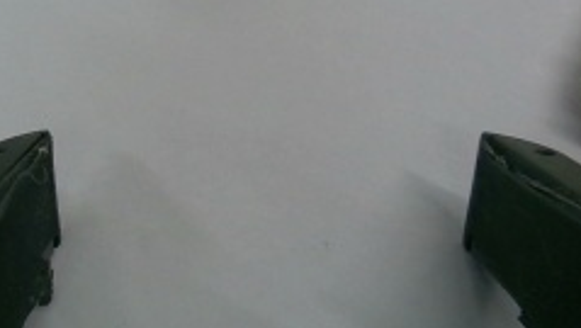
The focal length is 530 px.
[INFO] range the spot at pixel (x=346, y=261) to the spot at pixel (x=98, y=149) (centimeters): 5.6
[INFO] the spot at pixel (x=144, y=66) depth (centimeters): 12.1
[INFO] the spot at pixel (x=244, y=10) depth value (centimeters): 13.2
